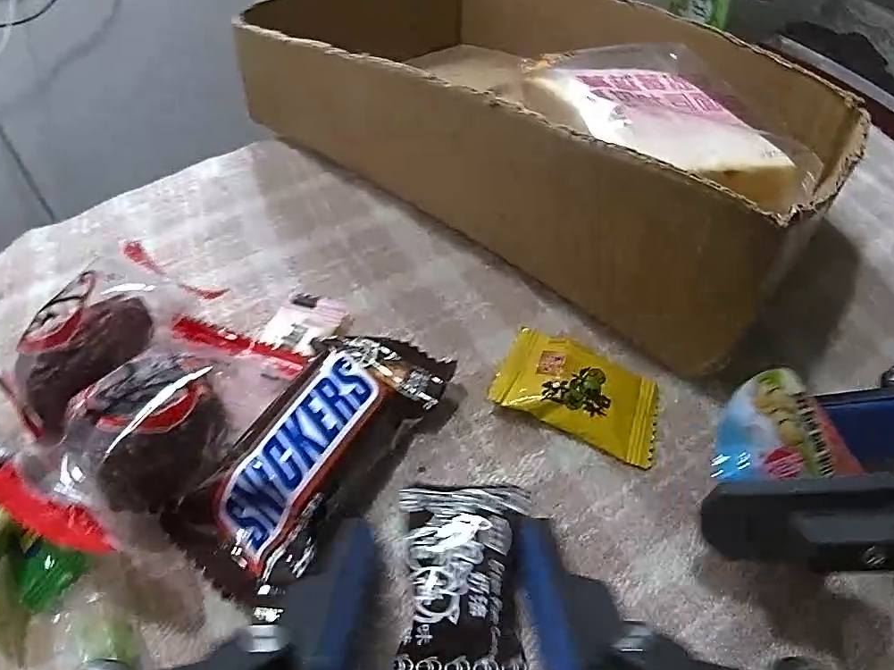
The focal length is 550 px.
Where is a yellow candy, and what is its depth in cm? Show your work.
Pixel: (551, 377)
Opposite edges: (505, 359), (655, 426)
Size in pixels = √((655 − 505)² + (426 − 359)²) = 164 px
Actual size ≈ 4.5 cm
Depth = focal length × actual size / size in pixels = 550 × 4.5 / 164 = 15.1 cm
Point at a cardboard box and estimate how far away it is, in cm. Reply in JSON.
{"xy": [665, 256], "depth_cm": 12.4}
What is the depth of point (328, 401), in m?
0.125
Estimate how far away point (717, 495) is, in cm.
9.8
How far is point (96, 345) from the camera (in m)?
0.124
